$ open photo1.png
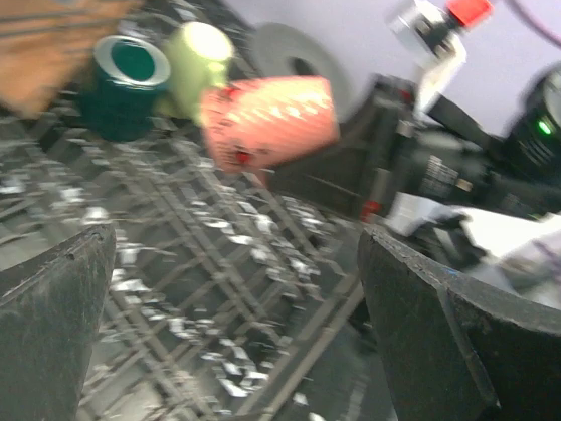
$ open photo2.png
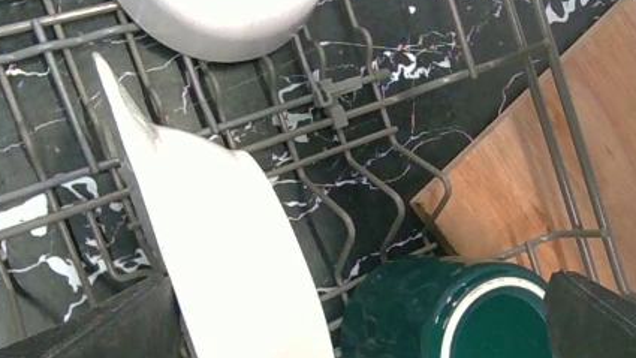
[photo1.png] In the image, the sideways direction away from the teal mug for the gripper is right.
